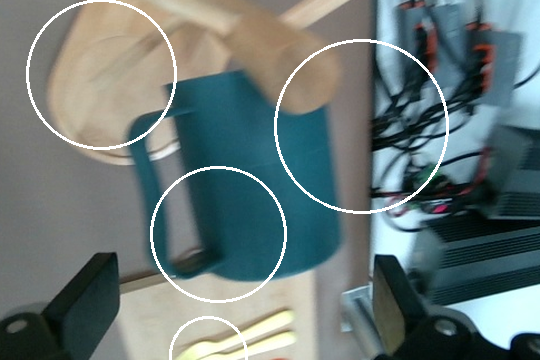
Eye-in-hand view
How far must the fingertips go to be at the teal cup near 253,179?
I estimate 4.2 centimetres.
